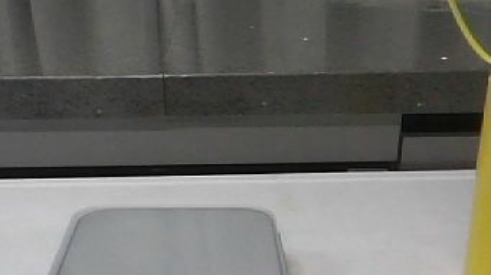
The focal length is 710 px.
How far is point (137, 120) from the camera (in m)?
0.65
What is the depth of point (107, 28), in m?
1.25
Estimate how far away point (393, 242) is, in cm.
52.8
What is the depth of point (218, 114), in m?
0.65
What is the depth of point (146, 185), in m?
0.65
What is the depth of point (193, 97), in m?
0.63
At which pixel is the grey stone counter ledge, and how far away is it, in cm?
(284, 52), 129.1 cm
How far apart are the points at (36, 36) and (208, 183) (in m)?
0.73
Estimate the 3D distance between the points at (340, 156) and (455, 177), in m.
0.11
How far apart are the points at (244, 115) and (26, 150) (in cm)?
20.6
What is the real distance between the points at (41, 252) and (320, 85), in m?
0.28
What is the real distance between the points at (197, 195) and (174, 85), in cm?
9.9
